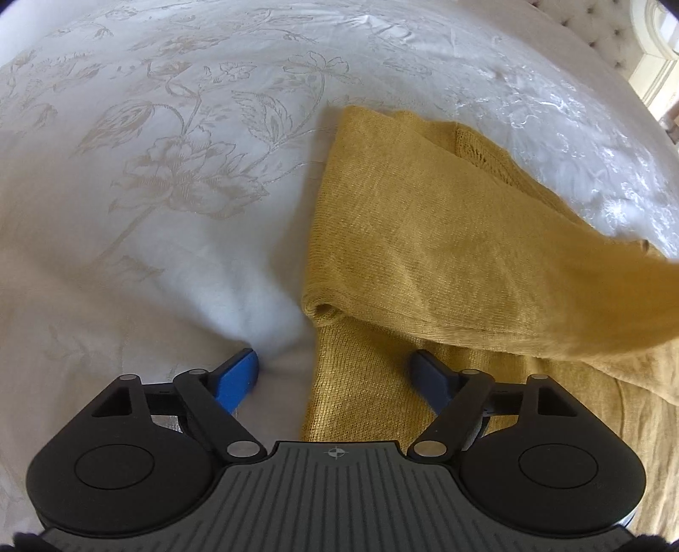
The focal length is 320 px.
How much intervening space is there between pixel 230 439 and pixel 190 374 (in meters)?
0.037

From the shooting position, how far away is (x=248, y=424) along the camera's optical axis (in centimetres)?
10.7

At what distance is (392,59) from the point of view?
0.256 m

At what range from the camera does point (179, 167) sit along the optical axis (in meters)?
0.151

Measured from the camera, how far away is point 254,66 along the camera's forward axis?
21.0 cm

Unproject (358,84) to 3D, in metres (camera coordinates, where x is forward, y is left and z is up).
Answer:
(0.216, -0.016, 0.159)

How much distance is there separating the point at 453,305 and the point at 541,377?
58 mm

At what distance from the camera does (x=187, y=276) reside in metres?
0.128

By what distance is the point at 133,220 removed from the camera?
0.438 feet

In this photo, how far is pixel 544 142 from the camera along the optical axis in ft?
0.783

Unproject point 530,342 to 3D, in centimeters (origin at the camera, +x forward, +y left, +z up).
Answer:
(13.6, -9.6, -2.8)

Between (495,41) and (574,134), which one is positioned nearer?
(574,134)

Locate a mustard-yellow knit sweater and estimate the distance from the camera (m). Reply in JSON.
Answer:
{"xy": [446, 237], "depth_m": 0.156}

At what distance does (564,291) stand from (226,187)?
0.663ft

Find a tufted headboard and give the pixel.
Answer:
(602, 38)

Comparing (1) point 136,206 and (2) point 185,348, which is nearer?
(2) point 185,348

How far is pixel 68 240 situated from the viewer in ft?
0.398

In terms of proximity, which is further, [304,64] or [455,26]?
[455,26]

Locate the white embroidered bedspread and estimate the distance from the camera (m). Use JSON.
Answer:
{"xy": [169, 169], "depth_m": 0.150}

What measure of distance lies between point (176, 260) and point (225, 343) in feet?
0.151
